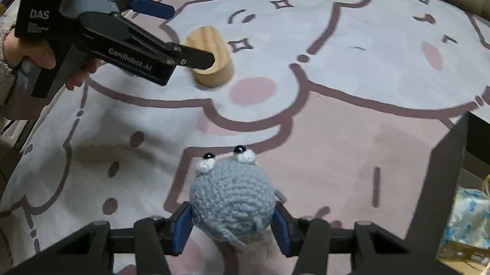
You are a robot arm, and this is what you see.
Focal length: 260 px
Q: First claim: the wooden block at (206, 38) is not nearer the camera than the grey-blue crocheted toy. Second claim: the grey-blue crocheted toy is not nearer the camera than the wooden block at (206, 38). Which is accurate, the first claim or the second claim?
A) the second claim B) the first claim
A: B
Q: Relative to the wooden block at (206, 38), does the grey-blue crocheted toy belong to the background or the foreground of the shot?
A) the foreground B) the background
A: A
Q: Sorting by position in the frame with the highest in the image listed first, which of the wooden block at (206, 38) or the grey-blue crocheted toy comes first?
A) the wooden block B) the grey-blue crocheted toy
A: A
